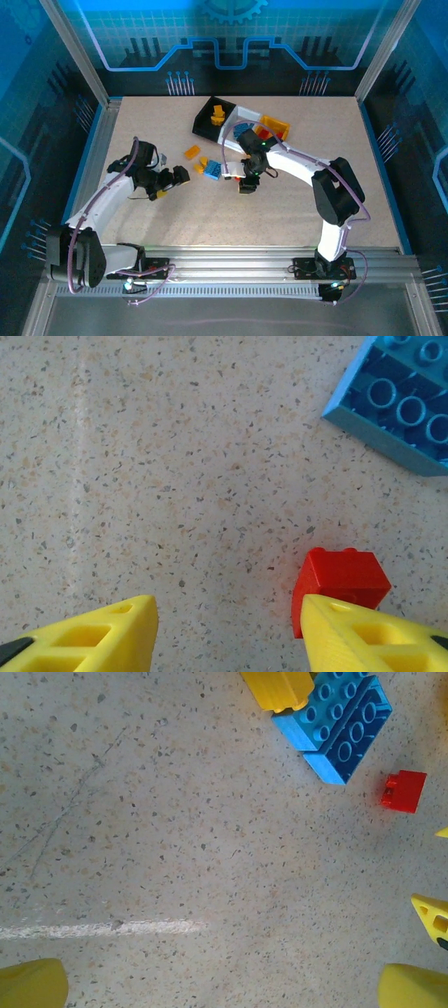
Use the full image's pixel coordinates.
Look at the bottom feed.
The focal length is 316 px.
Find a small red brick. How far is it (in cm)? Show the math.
Position in the image: (403, 792)
Edge pixels: (397, 810), (408, 771)
Size in the image = √((408 - 397)² + (810 - 771)²) = 41 px
Real size ≈ 3.2 cm
Distance from the camera = focal length · real size / size in the image = 316 · 3.2 / 41 = 24.7 cm
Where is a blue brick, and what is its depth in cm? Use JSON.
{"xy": [338, 721], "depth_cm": 20.0}
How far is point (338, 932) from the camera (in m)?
0.31
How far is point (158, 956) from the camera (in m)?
0.21
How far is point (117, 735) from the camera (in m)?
0.15
